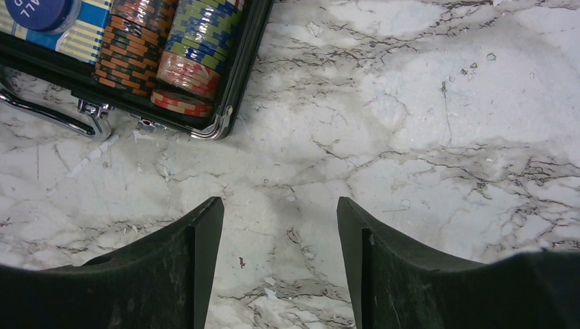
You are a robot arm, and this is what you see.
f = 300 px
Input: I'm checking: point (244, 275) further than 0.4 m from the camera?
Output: No
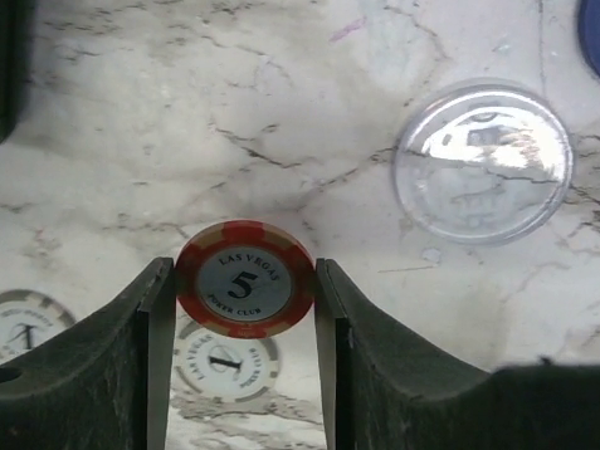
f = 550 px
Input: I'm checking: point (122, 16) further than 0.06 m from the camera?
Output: Yes
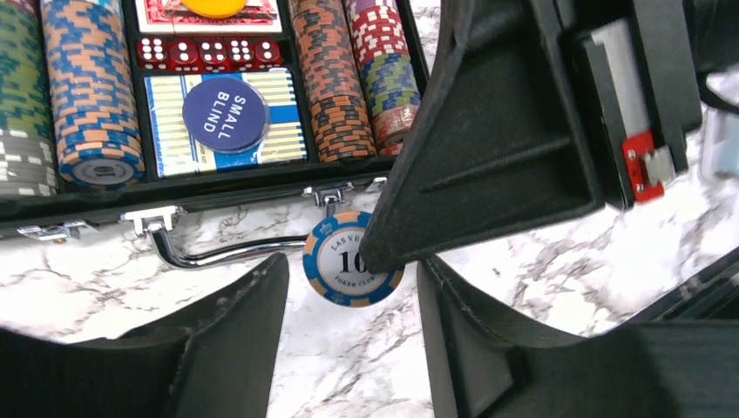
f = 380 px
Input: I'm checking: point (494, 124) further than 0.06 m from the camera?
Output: Yes
